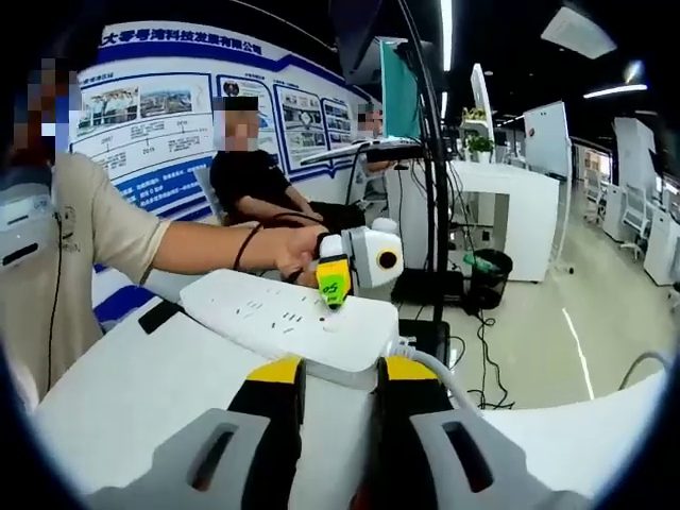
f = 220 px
- I'm trying to figure out if pixel (294, 71) or pixel (317, 82) is closer to the camera. Which?
- pixel (294, 71)
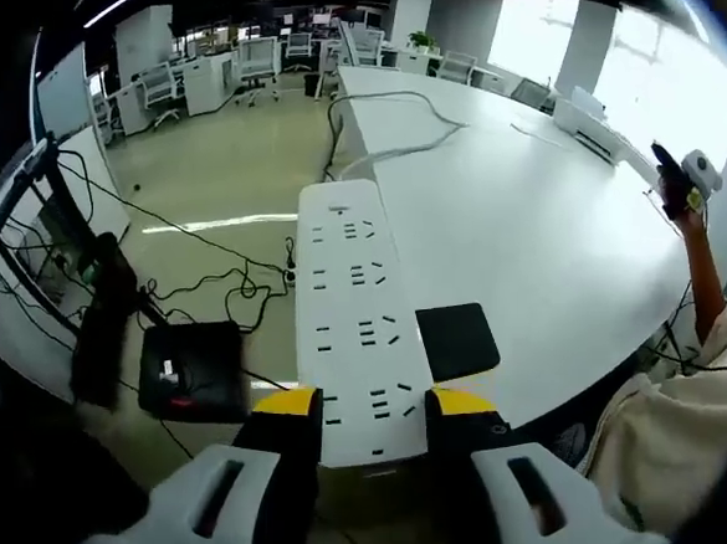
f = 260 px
- I'm trying to figure out if pixel (374, 389) or pixel (497, 280) is closer to the camera. Which?
- pixel (374, 389)
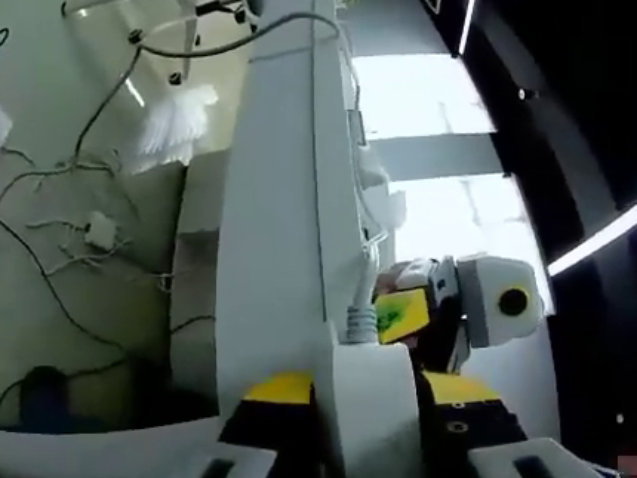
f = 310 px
- I'm trying to figure out if pixel (531, 246) or pixel (471, 135) is closer to the camera. Which?
- pixel (531, 246)
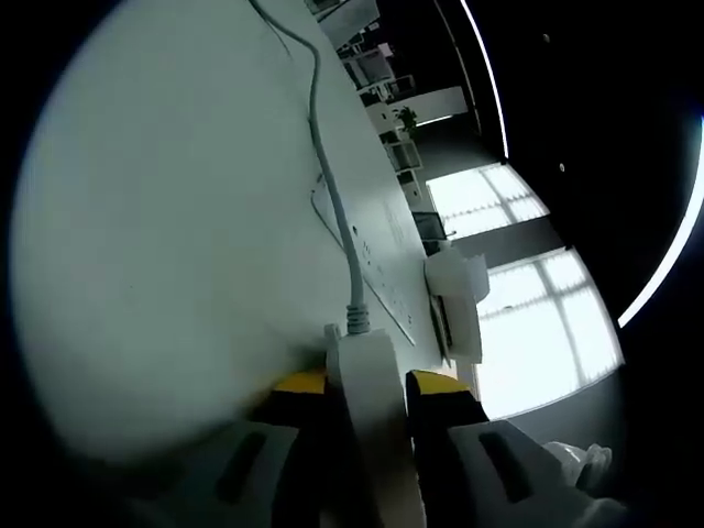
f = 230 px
- I'm trying to figure out if pixel (403, 97) or pixel (455, 238) is closer to the camera. Which?
- pixel (455, 238)
